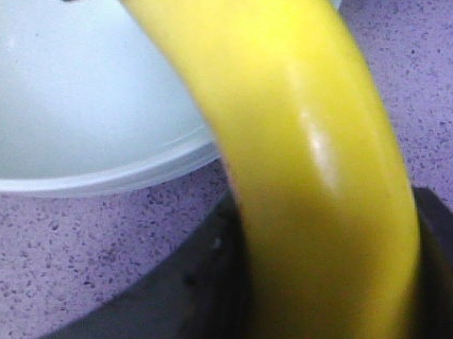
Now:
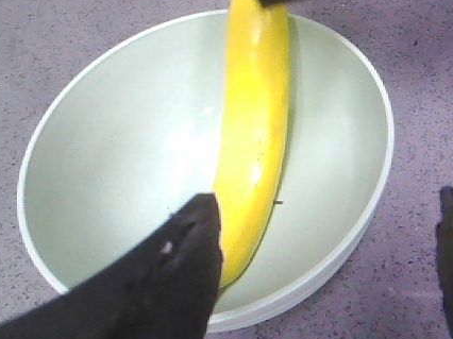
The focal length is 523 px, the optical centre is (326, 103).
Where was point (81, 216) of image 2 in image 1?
out of view
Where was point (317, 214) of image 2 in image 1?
hidden
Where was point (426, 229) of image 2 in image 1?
hidden
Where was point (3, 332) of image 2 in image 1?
on the gripper
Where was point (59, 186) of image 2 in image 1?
out of view
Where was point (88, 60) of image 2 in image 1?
out of view
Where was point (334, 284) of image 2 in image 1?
hidden
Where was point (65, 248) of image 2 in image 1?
out of view
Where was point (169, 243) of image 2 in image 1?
on the gripper
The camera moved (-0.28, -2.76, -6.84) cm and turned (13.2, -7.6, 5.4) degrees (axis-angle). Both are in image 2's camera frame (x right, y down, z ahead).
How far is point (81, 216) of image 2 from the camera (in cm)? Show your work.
Same point in image 1: out of view, so can't triangulate
Depth by eye: about 29.3 cm
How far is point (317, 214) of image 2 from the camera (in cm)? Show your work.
Same point in image 1: hidden, so can't triangulate
Depth by eye: about 32.7 cm
